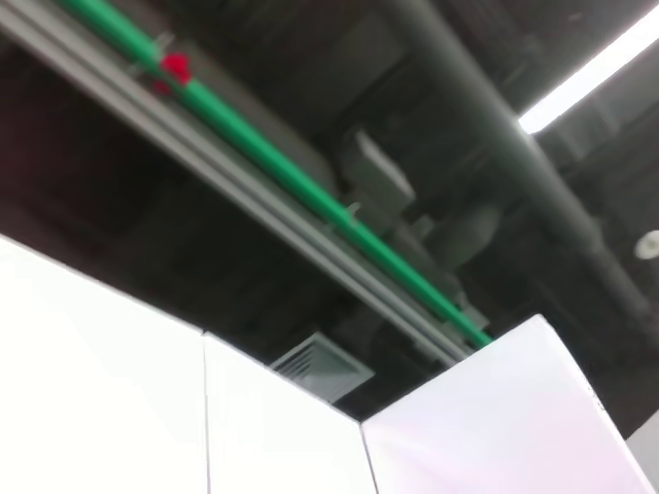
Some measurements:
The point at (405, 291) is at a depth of 286 cm.
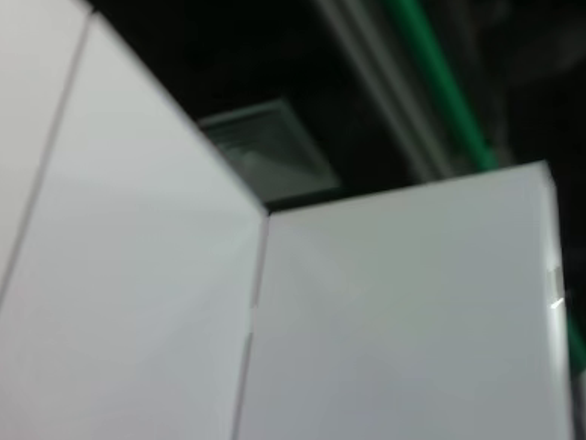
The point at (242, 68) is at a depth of 332 cm.
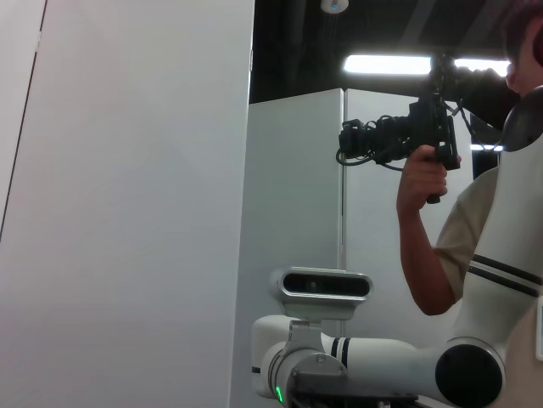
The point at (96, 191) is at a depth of 91 cm.
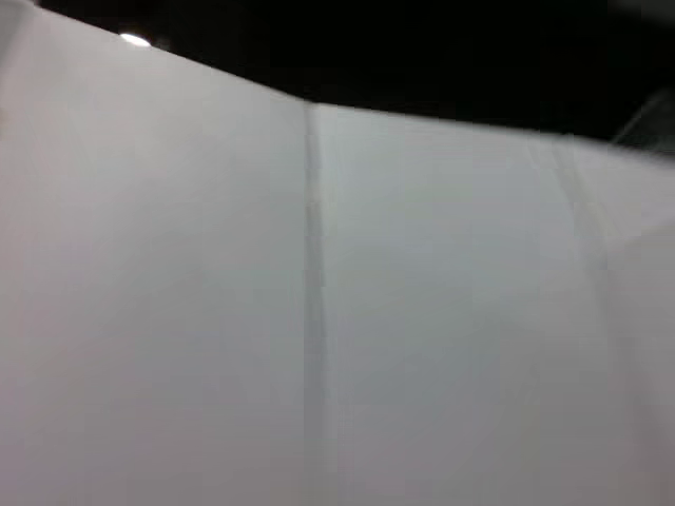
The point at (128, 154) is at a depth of 80 cm.
